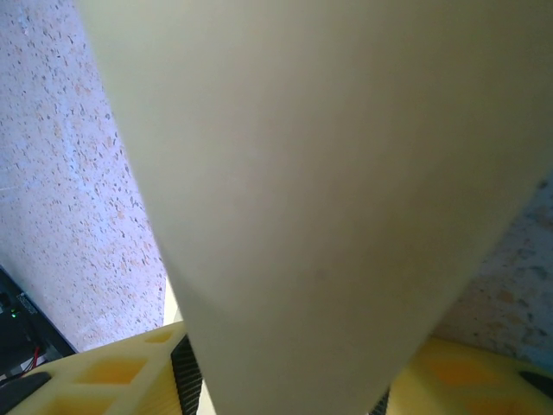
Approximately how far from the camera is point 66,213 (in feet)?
0.67

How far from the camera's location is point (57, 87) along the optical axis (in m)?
0.15

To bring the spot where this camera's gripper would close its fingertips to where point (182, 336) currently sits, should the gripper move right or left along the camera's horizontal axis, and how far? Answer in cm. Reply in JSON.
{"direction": "left", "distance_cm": 2.3}

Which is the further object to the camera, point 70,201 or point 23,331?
point 23,331

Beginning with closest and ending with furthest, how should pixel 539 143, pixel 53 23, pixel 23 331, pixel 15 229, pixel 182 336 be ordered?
pixel 539 143, pixel 182 336, pixel 53 23, pixel 15 229, pixel 23 331

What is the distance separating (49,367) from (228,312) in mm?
36

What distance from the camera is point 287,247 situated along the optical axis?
0.201 ft

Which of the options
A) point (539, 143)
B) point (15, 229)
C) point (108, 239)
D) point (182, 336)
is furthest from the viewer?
point (15, 229)

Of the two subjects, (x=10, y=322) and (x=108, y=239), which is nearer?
(x=108, y=239)

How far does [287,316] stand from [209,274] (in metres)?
0.02

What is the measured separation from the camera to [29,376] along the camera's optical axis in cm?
6.3

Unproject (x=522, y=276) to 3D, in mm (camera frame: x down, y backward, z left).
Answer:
(12, -63, -46)

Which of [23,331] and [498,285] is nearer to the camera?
[498,285]

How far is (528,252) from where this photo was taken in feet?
0.20

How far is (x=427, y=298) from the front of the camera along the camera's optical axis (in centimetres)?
6.1

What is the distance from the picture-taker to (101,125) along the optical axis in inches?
5.50

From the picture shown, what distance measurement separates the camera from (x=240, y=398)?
0.07 metres

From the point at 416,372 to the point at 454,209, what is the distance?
0.03 m

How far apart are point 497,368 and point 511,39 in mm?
57

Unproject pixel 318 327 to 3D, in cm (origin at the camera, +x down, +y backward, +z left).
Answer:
(2.2, -6.5, -0.8)

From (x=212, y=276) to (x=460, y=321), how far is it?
5.4 cm

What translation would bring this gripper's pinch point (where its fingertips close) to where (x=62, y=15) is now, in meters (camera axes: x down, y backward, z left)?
(-0.109, -0.035, 0.084)

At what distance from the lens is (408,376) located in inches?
2.45

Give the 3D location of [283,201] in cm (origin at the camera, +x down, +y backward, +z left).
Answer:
(-0.2, -6.0, -0.1)

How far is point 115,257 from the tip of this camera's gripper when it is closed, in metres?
0.12

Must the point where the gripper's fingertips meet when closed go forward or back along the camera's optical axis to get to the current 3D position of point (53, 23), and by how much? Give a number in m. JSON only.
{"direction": "forward", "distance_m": 0.041}
